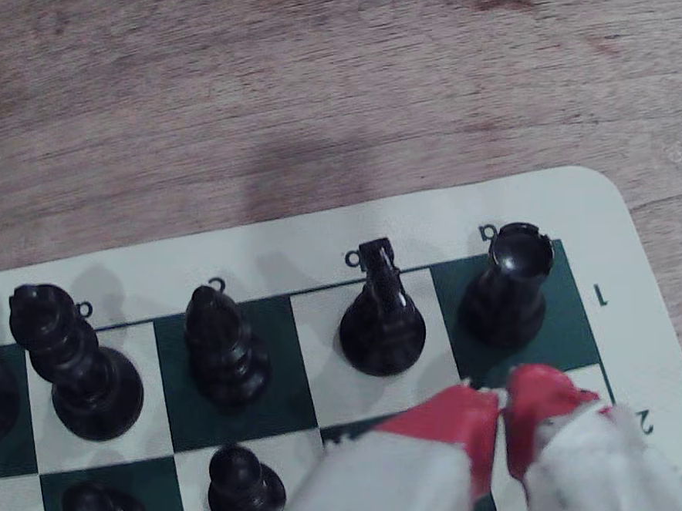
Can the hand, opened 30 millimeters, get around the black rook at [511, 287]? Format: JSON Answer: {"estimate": true}
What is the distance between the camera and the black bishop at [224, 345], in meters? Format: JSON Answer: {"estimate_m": 0.212}
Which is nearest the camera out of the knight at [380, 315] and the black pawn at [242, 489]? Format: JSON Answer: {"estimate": "black pawn"}
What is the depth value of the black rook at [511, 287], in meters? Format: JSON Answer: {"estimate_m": 0.229}
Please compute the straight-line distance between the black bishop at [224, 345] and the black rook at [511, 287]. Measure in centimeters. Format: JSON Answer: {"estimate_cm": 7.0}
